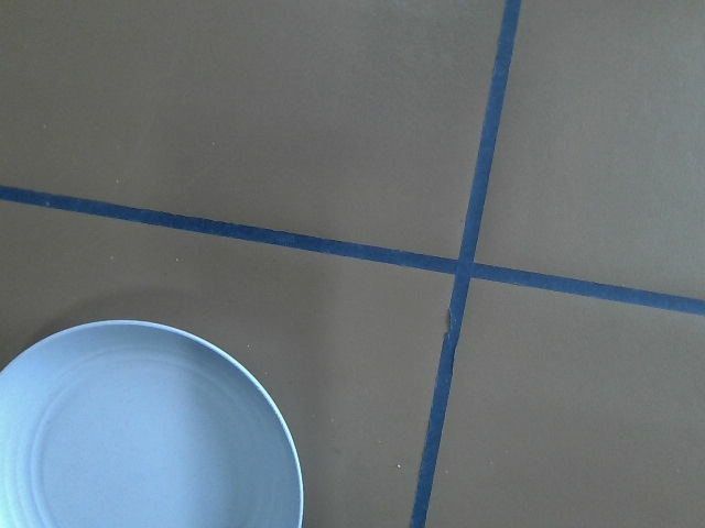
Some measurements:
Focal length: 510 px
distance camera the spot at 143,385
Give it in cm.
34.8
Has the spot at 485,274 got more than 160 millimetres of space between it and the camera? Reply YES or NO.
YES.
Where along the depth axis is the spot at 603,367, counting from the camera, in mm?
341
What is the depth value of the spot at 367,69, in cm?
33.7
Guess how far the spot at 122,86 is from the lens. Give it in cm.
34.3
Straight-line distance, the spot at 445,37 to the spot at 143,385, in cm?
30.9
